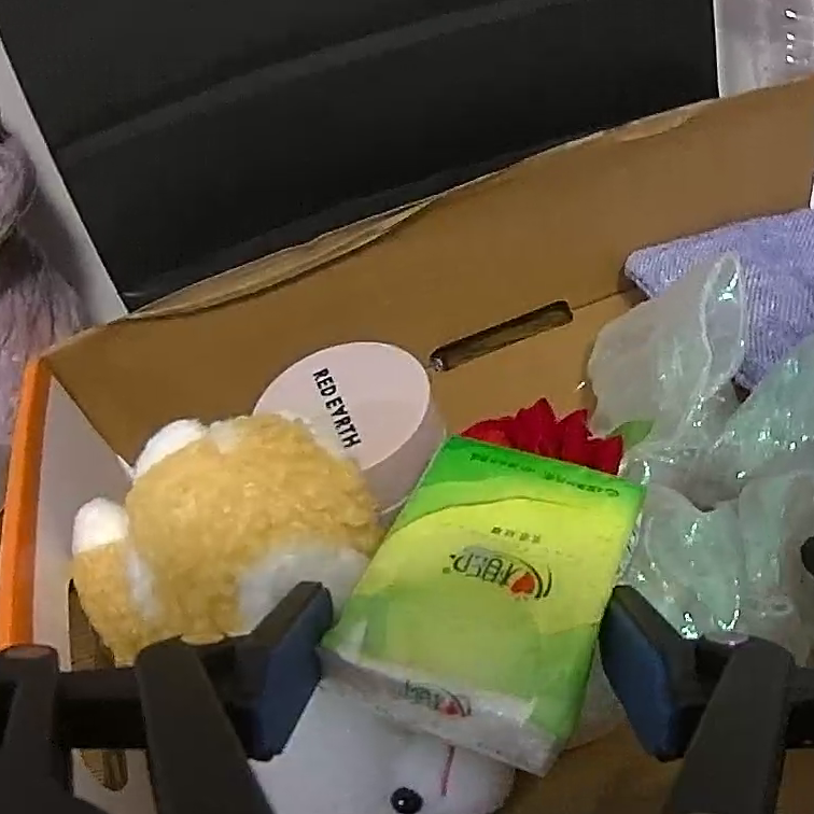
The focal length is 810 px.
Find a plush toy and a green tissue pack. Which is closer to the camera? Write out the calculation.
Plush toy: at (235, 511), depth ≈ 16.3 cm
Green tissue pack: at (467, 623), depth ≈ 14.3 cm
Compare the depths: 14.3 < 16.3
Answer: green tissue pack
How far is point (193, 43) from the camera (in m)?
0.238
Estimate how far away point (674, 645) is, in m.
0.111
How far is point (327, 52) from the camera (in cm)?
25.3
